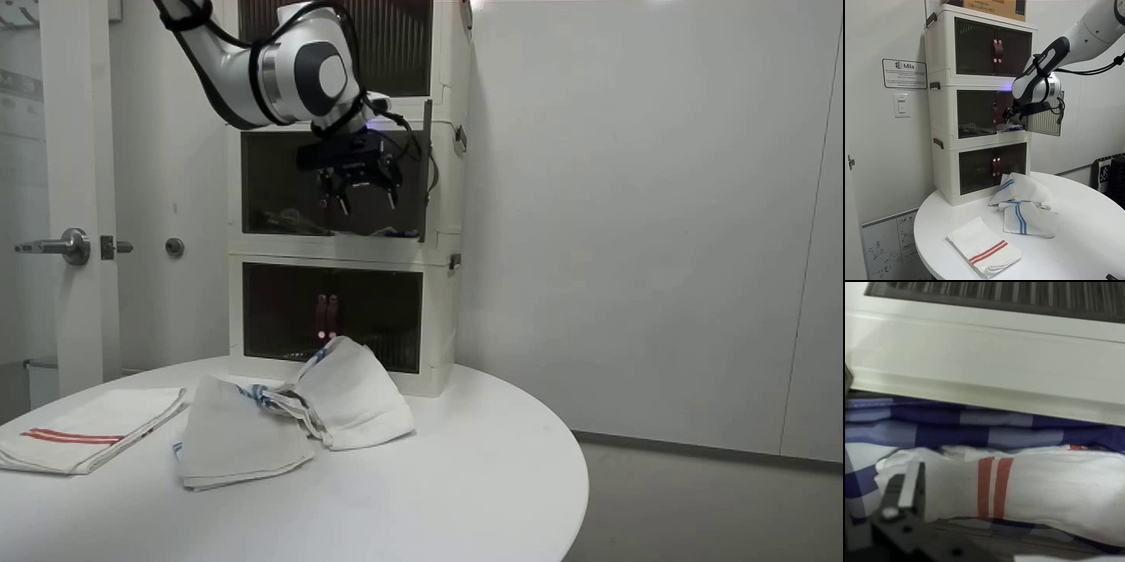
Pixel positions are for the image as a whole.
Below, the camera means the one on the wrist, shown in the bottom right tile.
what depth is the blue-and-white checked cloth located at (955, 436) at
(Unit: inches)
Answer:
9.0 inches
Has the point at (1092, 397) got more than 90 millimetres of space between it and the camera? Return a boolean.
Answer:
true
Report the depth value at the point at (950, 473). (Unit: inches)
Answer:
11.0 inches
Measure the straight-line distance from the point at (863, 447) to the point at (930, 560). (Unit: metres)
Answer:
0.163 metres
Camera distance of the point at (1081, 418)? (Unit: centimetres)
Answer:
21.3 centimetres
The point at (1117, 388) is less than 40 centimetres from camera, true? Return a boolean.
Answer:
true
